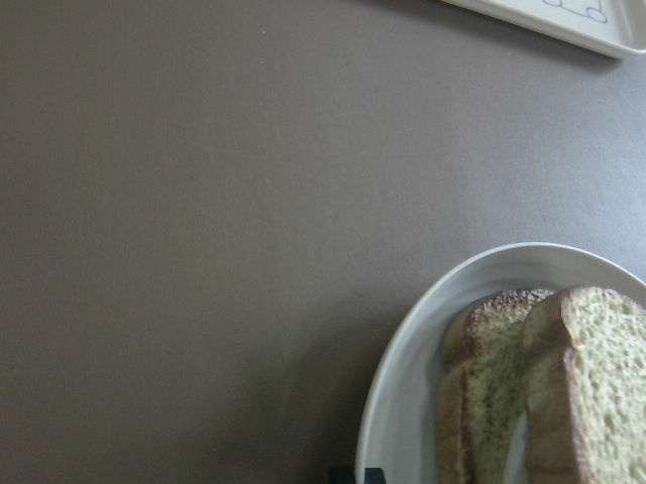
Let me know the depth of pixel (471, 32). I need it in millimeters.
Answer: Roughly 280 mm.
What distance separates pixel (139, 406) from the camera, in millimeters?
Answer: About 156 mm from the camera.
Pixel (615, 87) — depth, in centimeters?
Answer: Approximately 31.0 cm.
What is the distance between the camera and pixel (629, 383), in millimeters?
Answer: It's roughly 158 mm from the lens.
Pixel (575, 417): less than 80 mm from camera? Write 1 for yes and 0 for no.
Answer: 0
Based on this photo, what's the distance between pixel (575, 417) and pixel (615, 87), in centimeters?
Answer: approx 26.1 cm
